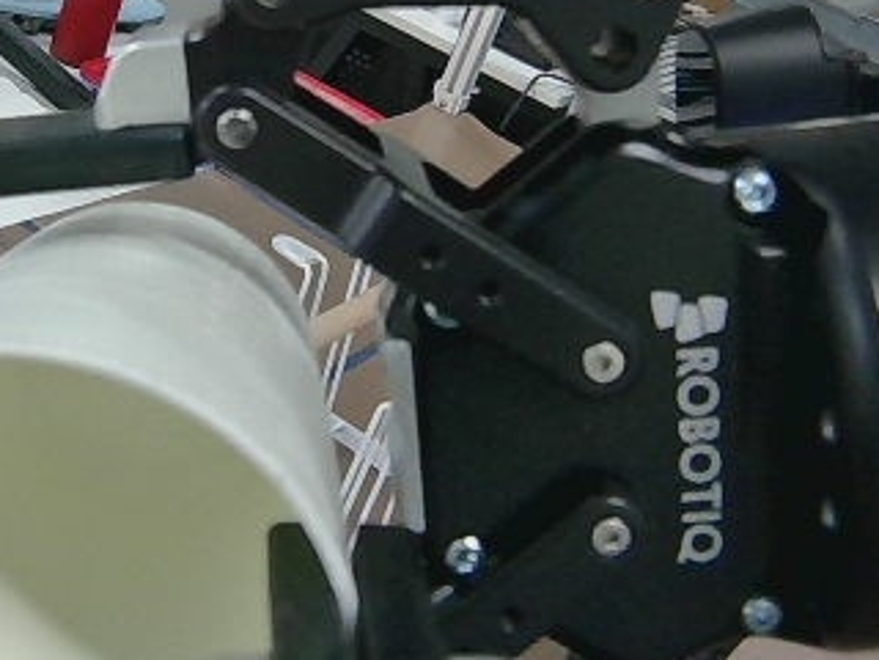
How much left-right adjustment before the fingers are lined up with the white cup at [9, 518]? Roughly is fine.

Left: 5 centimeters.

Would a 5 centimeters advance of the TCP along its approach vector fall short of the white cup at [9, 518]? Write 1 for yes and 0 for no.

0

